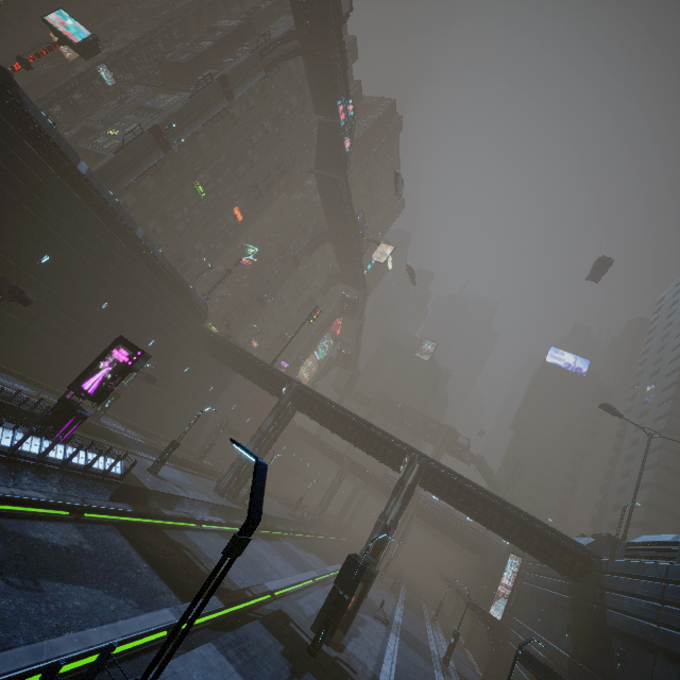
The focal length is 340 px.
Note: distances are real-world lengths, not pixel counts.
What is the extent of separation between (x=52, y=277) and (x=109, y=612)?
23175 mm

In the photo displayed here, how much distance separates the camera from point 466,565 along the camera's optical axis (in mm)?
66812

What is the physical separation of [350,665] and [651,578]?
51.0 feet

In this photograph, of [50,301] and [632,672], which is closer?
[632,672]

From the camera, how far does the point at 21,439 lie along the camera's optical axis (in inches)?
527

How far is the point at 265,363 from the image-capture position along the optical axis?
3559 cm

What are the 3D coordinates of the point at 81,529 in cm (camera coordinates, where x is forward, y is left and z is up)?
(1420, 1080, -792)

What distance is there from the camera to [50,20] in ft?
90.1

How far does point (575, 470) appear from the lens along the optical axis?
77.9 meters

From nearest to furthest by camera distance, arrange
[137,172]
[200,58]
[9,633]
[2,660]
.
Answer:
[2,660]
[9,633]
[137,172]
[200,58]

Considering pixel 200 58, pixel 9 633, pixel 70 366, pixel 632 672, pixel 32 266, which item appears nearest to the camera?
pixel 9 633

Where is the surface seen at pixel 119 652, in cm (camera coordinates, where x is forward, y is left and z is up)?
(955, 620, -879)

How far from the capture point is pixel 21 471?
44.6ft

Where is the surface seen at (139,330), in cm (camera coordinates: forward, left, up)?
(3191, 1879, 85)

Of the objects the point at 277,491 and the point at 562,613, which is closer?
the point at 562,613

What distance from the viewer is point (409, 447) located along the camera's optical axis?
94.6ft

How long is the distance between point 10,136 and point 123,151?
32.4ft

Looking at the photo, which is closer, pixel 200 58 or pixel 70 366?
pixel 70 366

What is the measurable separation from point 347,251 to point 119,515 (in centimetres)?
4885

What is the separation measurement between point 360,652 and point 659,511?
176 ft

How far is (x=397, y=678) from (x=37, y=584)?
59.8 ft

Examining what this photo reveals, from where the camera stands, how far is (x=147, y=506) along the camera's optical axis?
19812 millimetres

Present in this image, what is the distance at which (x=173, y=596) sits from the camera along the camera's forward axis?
14094 millimetres
